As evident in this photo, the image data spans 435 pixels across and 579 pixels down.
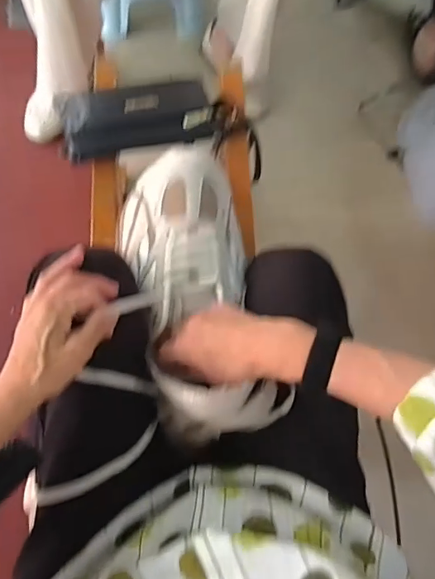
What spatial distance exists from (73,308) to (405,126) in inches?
39.48

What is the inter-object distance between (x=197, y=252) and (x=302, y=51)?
3.147 feet

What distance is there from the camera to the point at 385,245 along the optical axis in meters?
1.102

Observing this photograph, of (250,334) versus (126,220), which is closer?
(250,334)

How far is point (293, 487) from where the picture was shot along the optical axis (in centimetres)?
45.3

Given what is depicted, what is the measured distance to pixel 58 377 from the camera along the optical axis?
38.6 cm

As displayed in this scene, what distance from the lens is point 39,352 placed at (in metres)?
0.373

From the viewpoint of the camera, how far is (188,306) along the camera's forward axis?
1.646ft

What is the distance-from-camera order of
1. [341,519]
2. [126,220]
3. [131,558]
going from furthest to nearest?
[126,220] → [341,519] → [131,558]

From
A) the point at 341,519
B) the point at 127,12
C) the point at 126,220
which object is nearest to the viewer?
the point at 341,519

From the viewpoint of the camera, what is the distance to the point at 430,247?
1.056 m

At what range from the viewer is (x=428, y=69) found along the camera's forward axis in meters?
1.123

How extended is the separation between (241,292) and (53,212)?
1.962 ft

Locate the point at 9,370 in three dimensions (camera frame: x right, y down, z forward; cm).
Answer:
(-16.6, 6.5, 36.5)

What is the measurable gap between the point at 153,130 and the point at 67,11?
25.7cm

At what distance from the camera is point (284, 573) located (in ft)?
1.118

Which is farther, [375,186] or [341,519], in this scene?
[375,186]

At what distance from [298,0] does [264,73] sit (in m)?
0.562

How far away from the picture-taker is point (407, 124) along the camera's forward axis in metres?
1.115

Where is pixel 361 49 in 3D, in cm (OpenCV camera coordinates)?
(37.8, -63.2, 123.9)

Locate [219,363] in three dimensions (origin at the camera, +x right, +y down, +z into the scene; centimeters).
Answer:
(0.2, 6.8, 42.4)

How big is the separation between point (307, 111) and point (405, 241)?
1.278 feet
